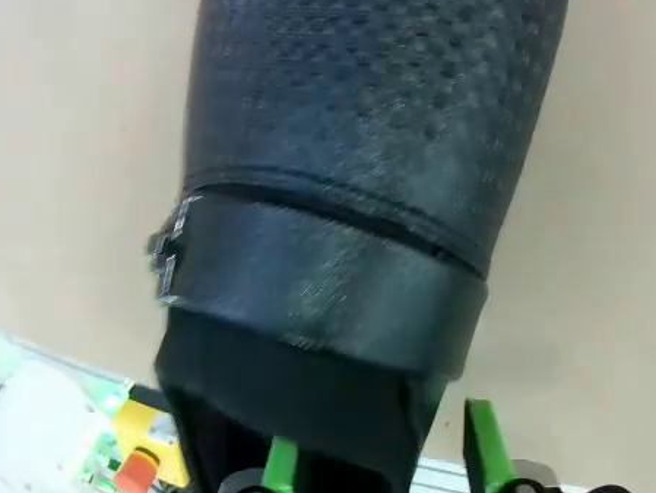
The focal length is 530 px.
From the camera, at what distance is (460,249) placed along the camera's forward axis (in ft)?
0.333

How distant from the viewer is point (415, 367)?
10.2 centimetres

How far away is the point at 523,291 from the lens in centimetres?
18.0

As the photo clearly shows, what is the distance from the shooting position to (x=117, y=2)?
16.4 cm

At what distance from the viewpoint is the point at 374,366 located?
0.101m

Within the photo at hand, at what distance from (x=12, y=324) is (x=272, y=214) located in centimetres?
27.3

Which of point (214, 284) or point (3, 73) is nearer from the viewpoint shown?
point (214, 284)

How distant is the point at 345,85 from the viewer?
99mm

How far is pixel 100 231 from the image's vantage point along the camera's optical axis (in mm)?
223

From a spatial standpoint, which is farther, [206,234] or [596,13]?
[596,13]

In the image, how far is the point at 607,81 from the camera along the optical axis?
13.5 cm

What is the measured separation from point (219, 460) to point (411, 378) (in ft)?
0.224

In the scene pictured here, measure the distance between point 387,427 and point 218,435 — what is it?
5.7 cm

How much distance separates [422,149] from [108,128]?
0.143 metres

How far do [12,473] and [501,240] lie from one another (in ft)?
1.711

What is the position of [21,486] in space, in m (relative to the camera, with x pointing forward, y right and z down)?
(0.443, -0.321, 0.235)

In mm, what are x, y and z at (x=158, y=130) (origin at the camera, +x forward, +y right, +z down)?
(187, -63, -43)

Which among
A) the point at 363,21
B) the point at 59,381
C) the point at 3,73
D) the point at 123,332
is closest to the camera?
the point at 363,21

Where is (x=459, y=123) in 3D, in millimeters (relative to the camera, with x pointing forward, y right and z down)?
(99, 25, -24)

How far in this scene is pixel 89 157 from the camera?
0.666 ft

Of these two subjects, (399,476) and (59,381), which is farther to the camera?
(59,381)

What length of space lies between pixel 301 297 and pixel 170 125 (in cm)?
11.6

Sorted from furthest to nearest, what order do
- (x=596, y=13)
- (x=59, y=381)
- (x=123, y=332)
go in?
(x=59, y=381) > (x=123, y=332) > (x=596, y=13)
